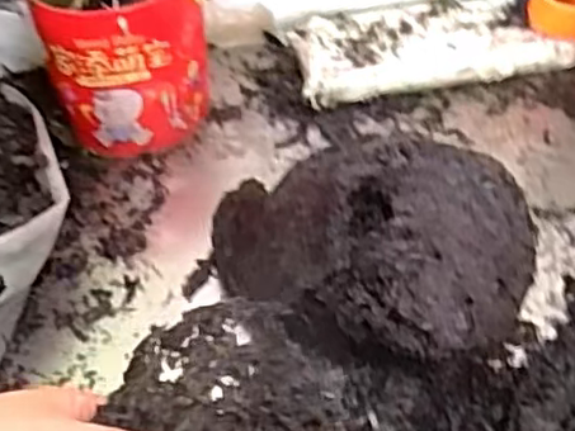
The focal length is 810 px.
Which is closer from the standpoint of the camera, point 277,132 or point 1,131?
point 1,131

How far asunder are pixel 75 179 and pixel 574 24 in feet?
1.81

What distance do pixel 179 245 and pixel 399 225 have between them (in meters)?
0.21

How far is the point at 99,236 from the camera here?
0.77m

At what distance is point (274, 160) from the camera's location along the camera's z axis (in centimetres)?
82.7

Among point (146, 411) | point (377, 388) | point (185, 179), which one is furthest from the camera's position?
point (185, 179)

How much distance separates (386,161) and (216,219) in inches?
7.02

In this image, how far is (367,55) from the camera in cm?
89.5

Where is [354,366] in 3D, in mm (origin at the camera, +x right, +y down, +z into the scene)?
(55, 127, 687)

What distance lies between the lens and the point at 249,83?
905 millimetres

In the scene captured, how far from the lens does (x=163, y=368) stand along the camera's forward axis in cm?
40.9

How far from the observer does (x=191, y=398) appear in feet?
1.33

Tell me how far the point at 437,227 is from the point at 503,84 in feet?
0.96

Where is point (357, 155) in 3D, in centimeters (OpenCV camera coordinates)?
(5.9, -5.2, 70.5)

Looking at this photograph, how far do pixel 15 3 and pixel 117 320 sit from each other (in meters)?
0.38

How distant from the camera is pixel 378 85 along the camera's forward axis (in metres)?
0.89

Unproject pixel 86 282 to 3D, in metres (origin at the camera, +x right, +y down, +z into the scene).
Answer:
(-0.186, 0.062, 0.736)

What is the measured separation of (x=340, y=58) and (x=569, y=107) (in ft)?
0.82

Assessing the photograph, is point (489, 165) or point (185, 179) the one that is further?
point (185, 179)

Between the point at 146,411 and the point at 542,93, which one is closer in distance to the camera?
the point at 146,411

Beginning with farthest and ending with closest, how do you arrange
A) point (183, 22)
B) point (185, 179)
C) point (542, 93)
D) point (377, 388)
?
point (542, 93), point (185, 179), point (183, 22), point (377, 388)

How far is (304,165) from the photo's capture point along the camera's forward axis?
76.2 cm

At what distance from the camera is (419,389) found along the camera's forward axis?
68.2cm
